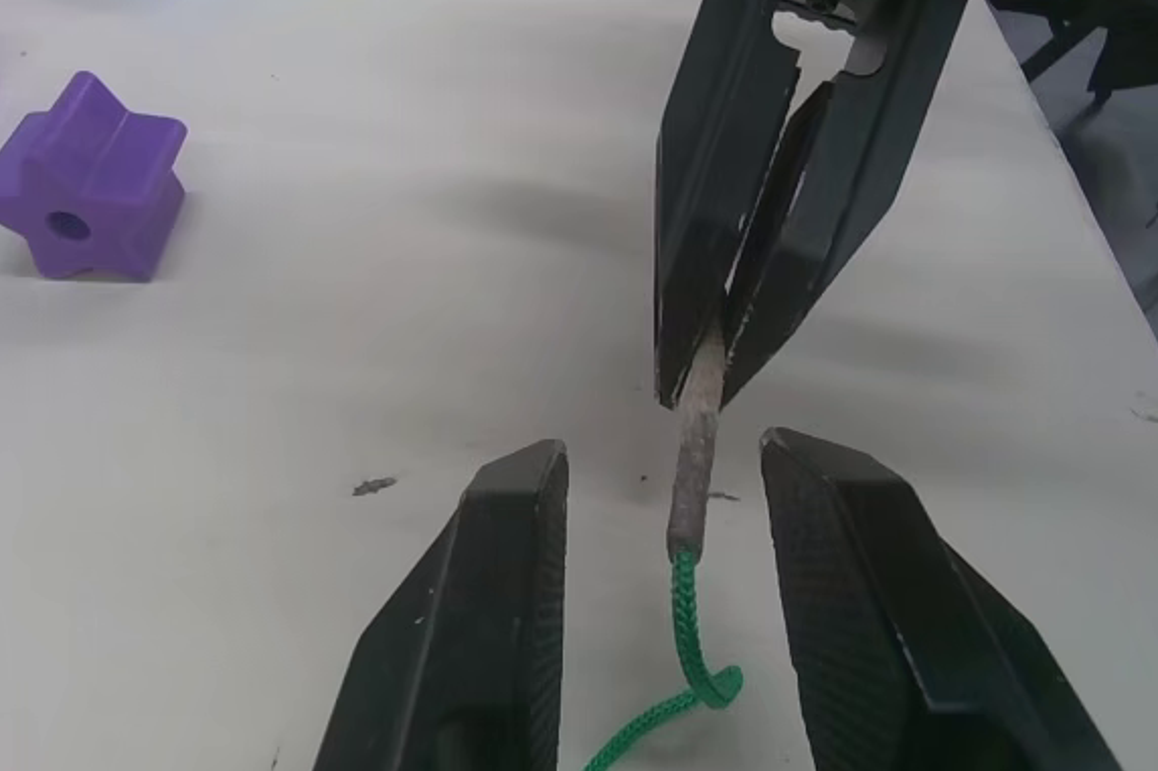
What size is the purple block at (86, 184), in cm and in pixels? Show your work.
True size ≈ 3.8 cm
Edge pixels: (39, 274), (127, 109)
Apparent size = √((127 − 39)² + (274 − 109)²) = 187 px
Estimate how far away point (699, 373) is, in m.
0.107
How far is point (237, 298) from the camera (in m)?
0.163
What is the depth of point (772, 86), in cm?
10.3
